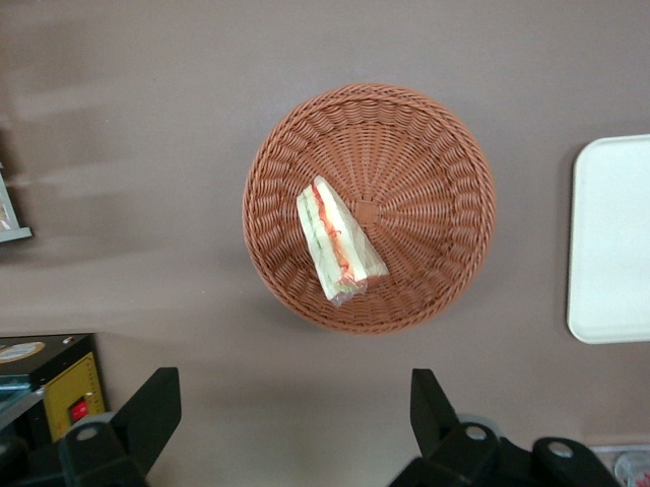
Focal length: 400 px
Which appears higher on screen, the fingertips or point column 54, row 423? The fingertips are higher in the camera image.
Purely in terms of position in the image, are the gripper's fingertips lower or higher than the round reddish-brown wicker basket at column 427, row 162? In the image, the gripper's fingertips appear lower than the round reddish-brown wicker basket at column 427, row 162.
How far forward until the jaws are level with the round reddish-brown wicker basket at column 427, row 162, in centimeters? Roughly 33.7 centimeters ahead of the tips.
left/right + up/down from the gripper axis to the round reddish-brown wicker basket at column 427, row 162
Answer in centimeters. It's 13.5 centimeters right and 10.3 centimeters up in the gripper's frame.
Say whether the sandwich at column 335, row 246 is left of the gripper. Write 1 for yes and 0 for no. 0
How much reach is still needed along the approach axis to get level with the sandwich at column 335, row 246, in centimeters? Around 26.2 centimeters forward.
